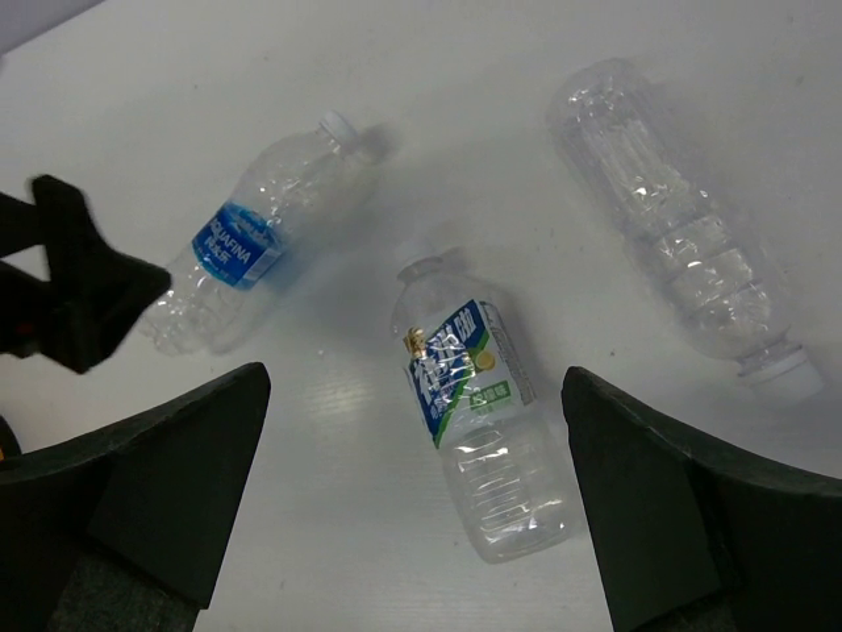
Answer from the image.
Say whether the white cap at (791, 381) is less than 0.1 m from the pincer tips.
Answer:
no
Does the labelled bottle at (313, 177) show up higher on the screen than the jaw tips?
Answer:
yes
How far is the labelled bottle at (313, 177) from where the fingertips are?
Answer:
approx. 260 mm
